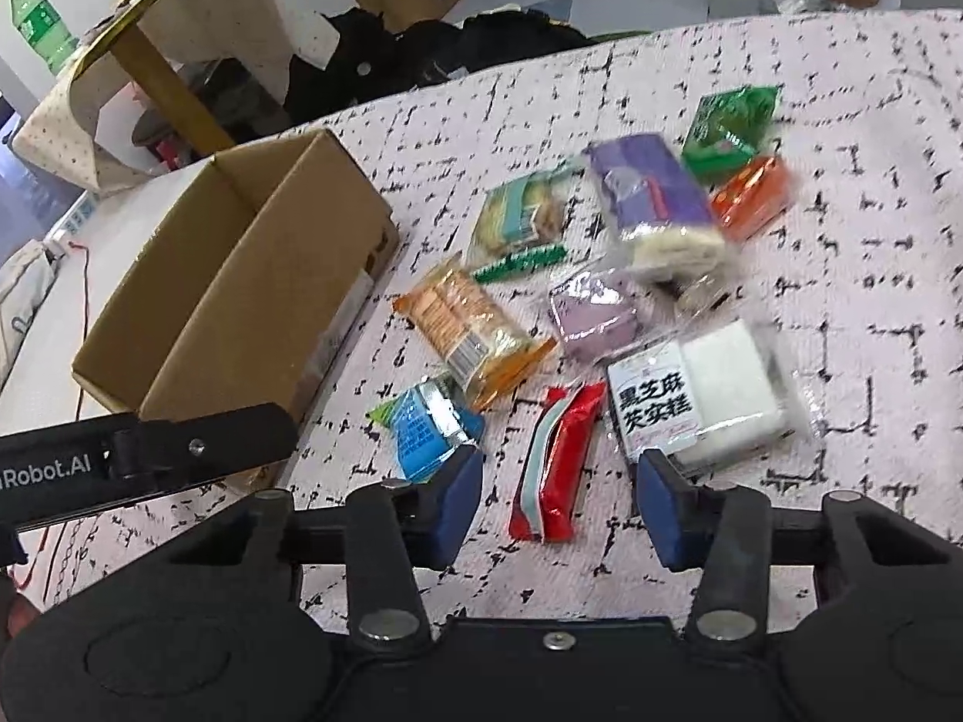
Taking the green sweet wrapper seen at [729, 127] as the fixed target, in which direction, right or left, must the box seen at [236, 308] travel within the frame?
right
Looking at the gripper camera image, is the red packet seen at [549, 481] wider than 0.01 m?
yep
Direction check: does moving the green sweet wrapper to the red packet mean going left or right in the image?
left
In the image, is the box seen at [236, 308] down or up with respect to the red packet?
up
